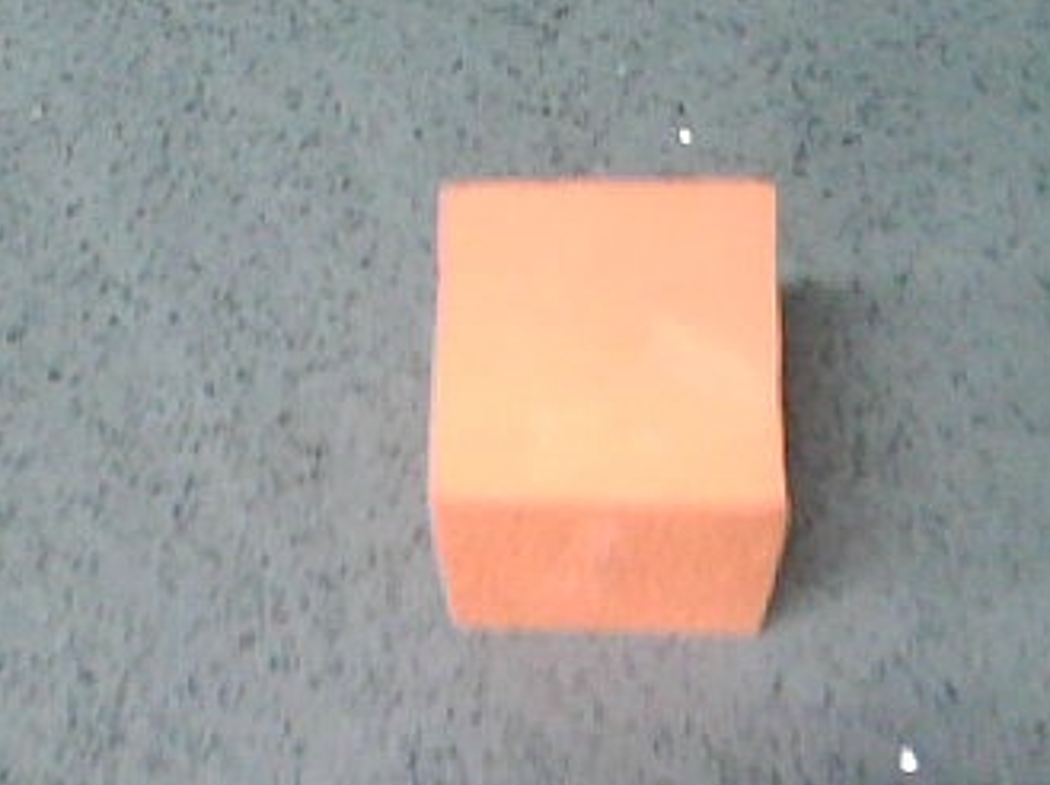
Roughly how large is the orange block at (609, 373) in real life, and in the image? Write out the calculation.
Physical span ≈ 8.3 cm
Edges: (609, 183), (609, 630)
Span in the image = 630 - 183 = 447 px
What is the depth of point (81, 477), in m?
0.330
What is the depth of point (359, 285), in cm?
34.6
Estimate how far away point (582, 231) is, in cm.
27.4
